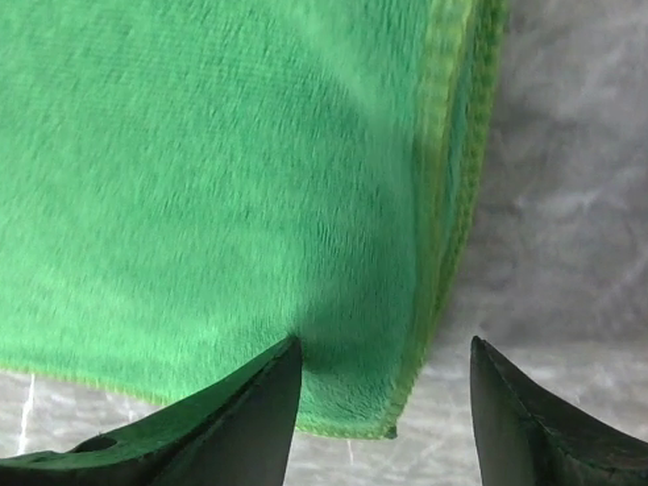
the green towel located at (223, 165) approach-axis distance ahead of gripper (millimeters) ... 9
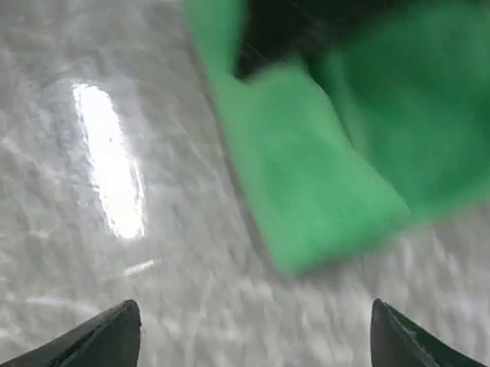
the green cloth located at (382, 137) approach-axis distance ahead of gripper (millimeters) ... 140
